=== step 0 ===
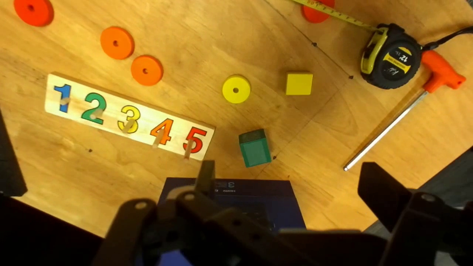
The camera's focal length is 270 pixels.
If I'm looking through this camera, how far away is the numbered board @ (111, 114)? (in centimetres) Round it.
36 centimeters

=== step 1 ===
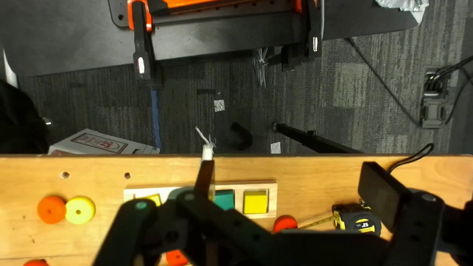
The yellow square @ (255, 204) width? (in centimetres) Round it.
4 centimeters

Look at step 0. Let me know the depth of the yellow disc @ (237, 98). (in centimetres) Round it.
35 centimeters

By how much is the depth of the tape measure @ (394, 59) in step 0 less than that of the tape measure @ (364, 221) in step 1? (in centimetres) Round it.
9 centimeters

